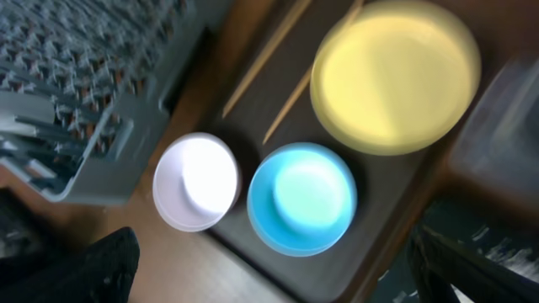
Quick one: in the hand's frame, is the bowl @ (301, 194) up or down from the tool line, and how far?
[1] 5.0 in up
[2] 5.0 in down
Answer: 2
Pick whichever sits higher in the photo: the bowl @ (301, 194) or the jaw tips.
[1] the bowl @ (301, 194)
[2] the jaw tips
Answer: 1
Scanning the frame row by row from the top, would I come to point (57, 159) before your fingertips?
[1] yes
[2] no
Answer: 1
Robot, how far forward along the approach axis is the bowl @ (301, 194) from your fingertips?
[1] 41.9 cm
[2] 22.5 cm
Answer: 2
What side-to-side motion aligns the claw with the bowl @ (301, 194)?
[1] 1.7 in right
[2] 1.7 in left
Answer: 1
